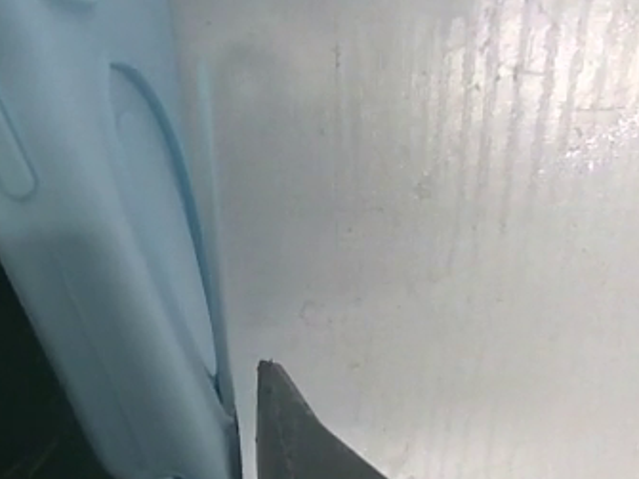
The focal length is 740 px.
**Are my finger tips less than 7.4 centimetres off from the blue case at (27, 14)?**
no

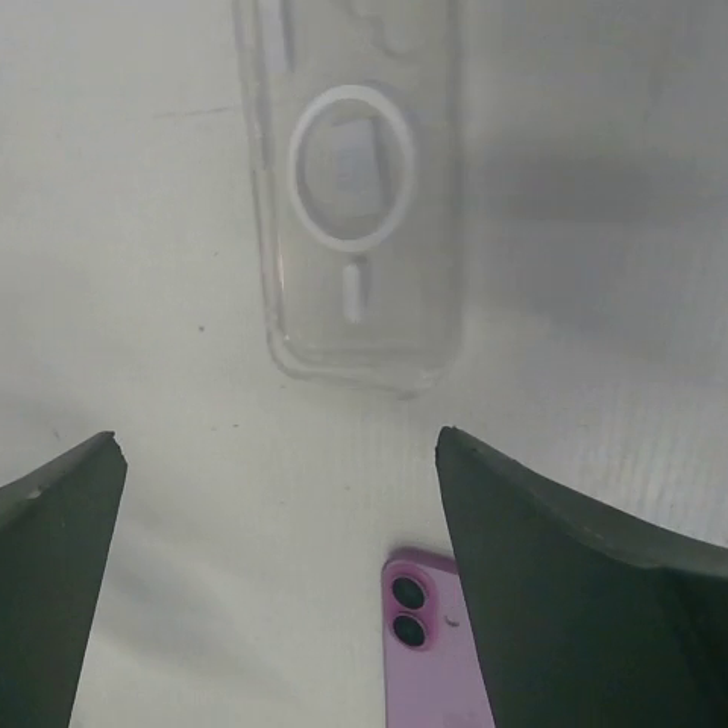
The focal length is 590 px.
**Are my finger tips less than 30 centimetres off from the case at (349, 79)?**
yes

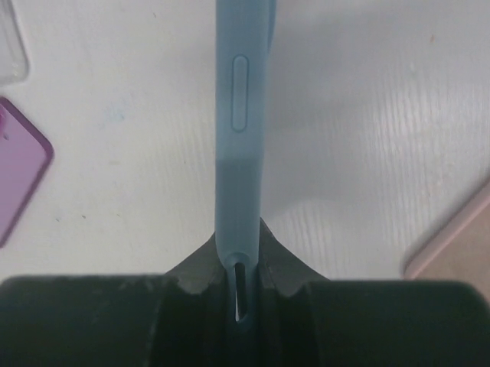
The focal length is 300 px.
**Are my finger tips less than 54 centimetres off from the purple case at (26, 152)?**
yes

